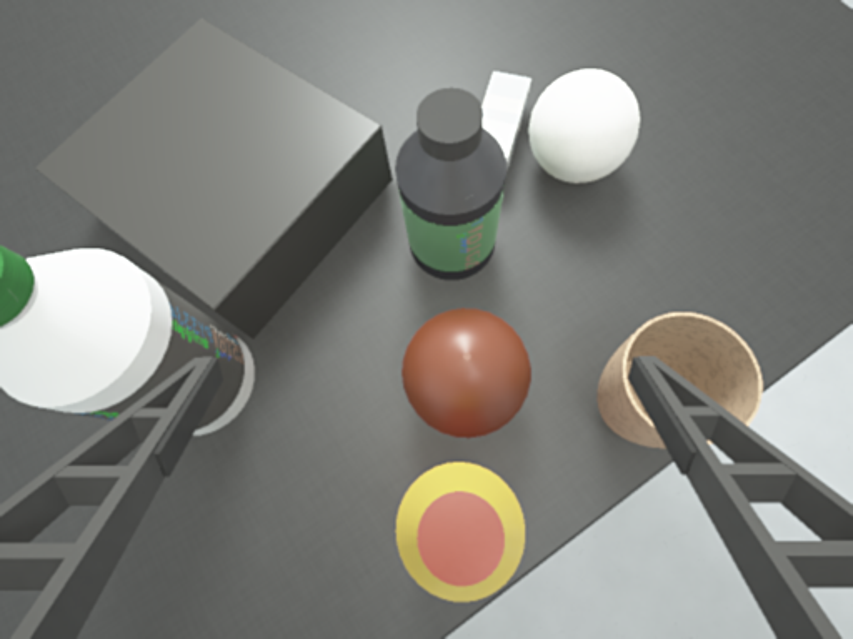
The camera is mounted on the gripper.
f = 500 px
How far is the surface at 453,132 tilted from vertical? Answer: 89°
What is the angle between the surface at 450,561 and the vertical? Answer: 90°
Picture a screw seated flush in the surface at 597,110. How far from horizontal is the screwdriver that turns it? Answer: 67°
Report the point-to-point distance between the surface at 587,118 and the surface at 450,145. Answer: 113 millimetres
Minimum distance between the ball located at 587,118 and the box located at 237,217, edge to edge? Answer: 92 millimetres
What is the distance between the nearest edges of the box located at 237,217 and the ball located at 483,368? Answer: 91 millimetres
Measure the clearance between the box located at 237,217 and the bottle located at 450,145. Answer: 33 millimetres
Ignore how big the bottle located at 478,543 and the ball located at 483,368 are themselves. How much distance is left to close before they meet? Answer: 15 millimetres
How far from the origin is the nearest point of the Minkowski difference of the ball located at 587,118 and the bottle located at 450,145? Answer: 42 millimetres
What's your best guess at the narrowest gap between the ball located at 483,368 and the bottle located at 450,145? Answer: 34 millimetres
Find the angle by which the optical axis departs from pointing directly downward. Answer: 19°
